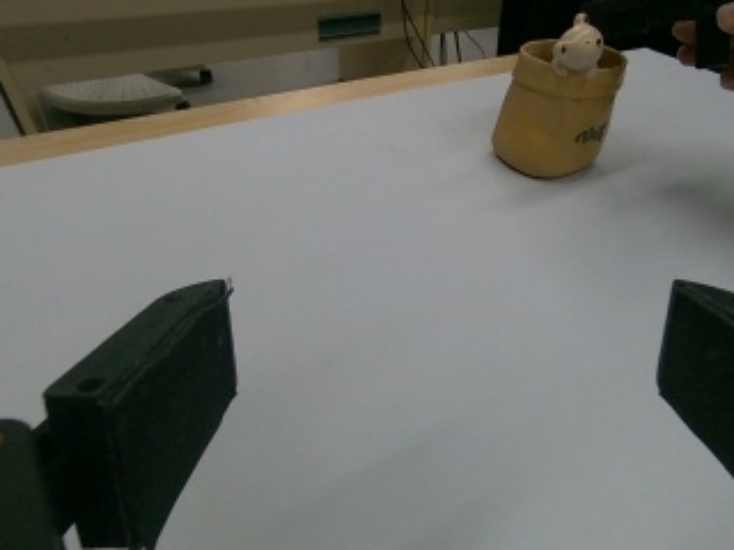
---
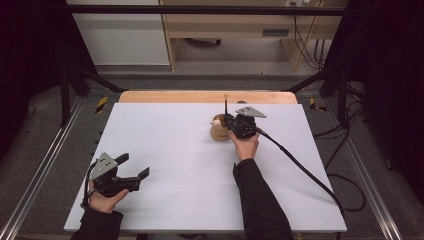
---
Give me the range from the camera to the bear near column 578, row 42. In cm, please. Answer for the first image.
29.6

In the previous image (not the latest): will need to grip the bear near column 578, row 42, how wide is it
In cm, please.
2.8

